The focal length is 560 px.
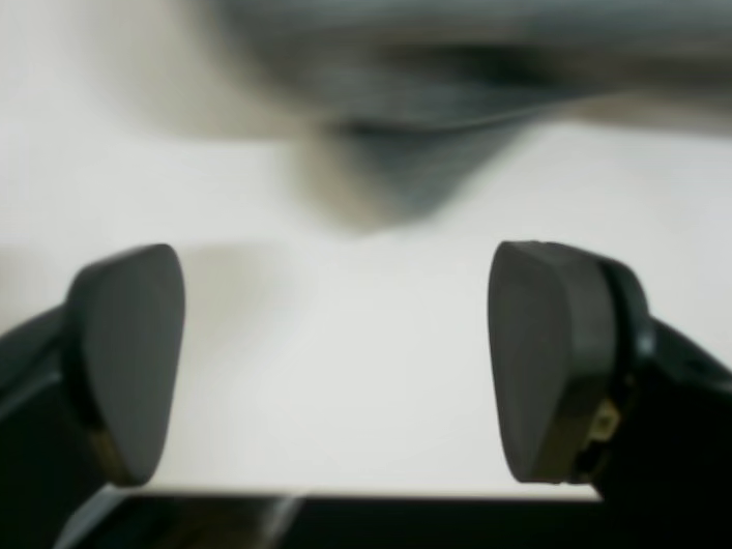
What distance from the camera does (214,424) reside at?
0.21 metres

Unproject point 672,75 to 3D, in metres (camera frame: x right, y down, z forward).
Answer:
(0.078, -0.050, 0.149)

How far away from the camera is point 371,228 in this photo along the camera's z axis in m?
0.18

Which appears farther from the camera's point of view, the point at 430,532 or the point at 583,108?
the point at 430,532

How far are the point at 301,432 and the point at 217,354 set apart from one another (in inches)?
1.63

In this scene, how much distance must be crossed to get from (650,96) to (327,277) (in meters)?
0.10

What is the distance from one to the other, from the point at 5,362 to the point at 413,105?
12.7cm

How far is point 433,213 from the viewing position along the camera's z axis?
174 millimetres

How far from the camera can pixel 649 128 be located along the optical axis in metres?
0.16

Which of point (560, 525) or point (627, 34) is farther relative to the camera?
point (560, 525)

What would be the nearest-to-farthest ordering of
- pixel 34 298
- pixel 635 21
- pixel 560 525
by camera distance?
pixel 635 21, pixel 34 298, pixel 560 525

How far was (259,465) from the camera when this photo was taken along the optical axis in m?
0.21

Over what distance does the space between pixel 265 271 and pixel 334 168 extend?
4.2cm

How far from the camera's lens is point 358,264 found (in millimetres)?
184

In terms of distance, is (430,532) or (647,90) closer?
(647,90)

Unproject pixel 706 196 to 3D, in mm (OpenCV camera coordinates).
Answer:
(91, -21, 155)

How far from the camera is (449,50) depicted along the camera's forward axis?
0.531ft

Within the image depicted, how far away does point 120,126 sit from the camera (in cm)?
19.4

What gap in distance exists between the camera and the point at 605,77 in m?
0.15

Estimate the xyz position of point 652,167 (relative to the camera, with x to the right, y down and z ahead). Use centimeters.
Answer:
(7.8, -2.9, 15.7)

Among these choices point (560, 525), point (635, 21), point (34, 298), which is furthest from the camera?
point (560, 525)

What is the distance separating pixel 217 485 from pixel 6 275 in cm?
11.5
